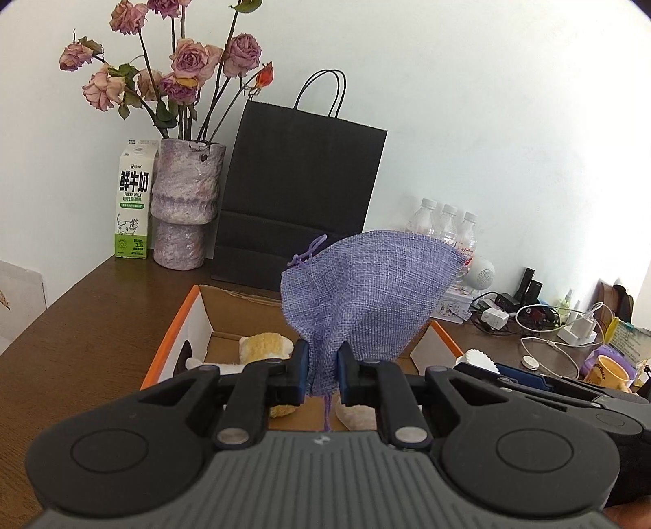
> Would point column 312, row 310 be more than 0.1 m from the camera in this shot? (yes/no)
yes
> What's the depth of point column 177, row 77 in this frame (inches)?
Estimated at 13.0 in.
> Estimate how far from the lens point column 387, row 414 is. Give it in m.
Looks like 0.070 m.
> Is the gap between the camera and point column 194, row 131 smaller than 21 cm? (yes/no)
no
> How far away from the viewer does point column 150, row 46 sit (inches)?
That's 17.7 in.
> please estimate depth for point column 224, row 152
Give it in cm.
It's about 50.8 cm away.
